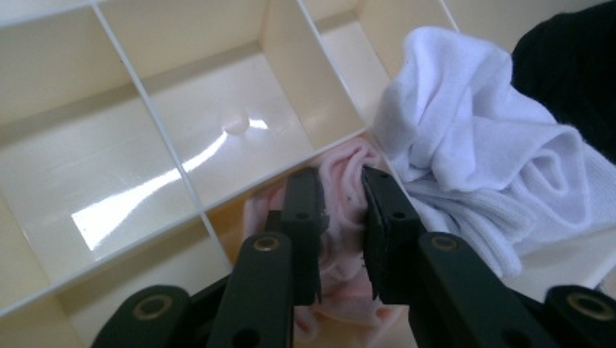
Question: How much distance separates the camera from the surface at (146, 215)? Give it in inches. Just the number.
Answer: 4.8

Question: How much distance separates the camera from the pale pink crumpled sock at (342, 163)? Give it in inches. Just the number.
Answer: 3.7

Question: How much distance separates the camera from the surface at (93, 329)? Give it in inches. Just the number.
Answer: 4.4

